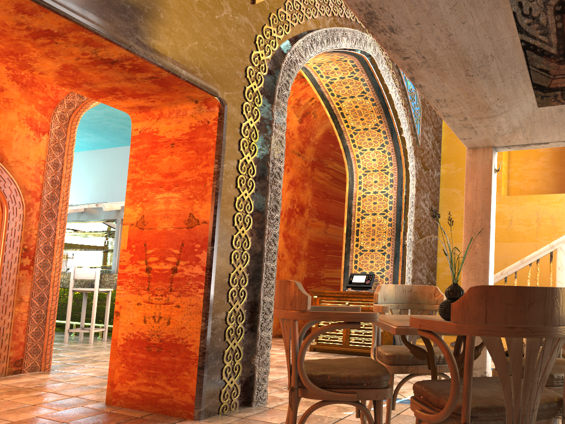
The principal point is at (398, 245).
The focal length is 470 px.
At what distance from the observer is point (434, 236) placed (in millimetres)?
2783

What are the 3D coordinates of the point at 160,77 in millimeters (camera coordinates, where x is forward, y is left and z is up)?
(3653, 1854, 1310)

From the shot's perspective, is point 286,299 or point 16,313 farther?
point 16,313

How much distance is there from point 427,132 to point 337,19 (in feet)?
12.1

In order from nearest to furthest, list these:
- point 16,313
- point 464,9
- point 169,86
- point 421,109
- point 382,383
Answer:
point 464,9 → point 382,383 → point 169,86 → point 16,313 → point 421,109

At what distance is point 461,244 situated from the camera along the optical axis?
9764mm

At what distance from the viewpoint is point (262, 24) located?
4559mm

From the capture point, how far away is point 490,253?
427 cm

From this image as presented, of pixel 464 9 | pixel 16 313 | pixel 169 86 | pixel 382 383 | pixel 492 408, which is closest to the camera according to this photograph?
pixel 492 408

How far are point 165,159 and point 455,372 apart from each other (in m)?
3.57

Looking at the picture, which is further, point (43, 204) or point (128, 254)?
point (43, 204)

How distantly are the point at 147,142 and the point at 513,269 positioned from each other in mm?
5614

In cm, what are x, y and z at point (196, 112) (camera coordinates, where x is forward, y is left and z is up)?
(419, 180, 119)

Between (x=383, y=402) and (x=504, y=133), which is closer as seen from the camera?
(x=504, y=133)

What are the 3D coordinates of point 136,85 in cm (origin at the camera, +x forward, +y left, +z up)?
(383, 214, 130)

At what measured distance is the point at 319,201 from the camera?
11.6 metres

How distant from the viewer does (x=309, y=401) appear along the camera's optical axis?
4.63 meters

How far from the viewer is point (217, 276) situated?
4.04m

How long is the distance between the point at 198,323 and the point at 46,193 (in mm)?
3417

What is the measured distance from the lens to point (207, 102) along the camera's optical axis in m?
4.11

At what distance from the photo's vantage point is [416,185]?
8680 millimetres

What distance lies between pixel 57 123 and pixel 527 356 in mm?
6472

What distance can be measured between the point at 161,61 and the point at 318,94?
4.25 metres
